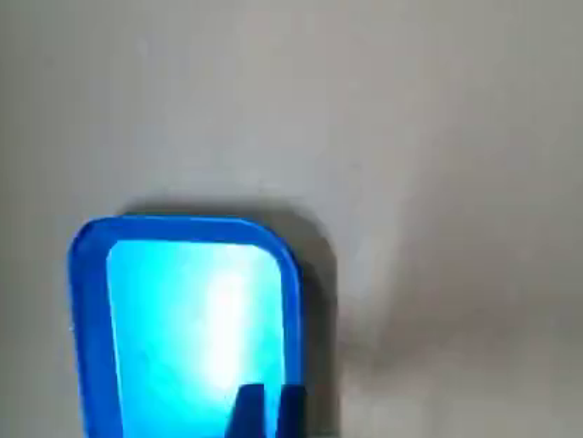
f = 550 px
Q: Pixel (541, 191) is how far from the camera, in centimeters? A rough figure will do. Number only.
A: 15
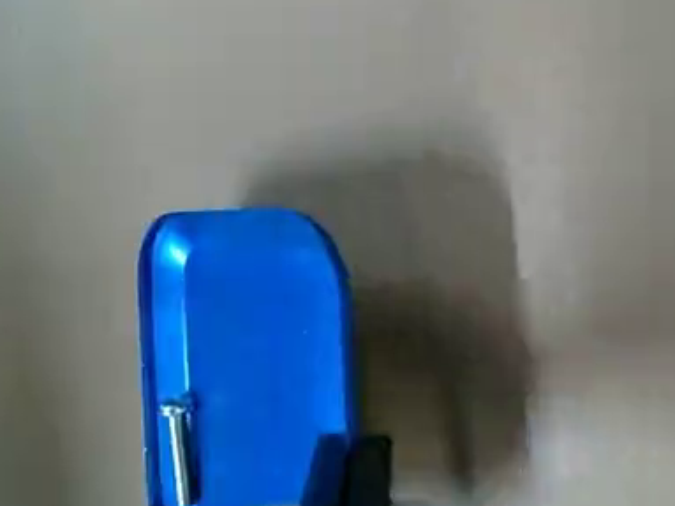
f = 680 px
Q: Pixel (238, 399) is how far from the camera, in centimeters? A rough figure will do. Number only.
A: 17
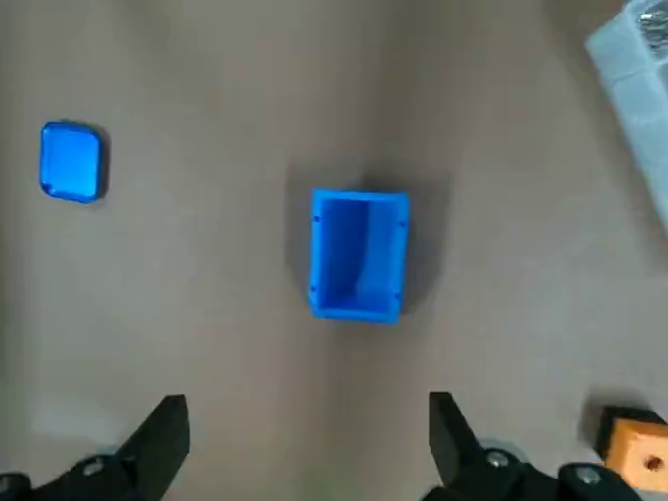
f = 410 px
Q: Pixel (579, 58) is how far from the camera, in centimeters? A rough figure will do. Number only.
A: 50
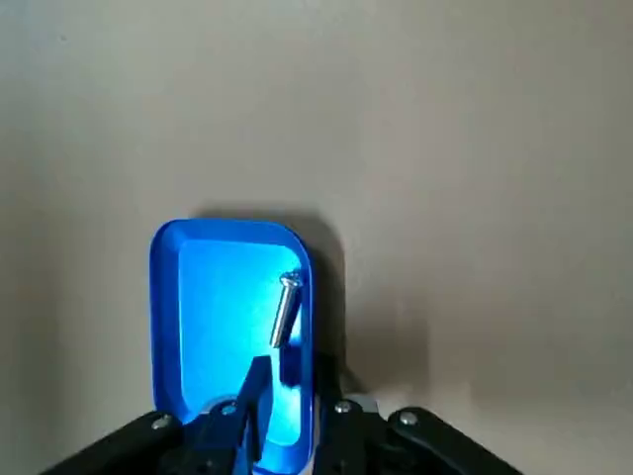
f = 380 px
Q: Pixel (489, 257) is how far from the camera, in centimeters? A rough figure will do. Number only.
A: 13
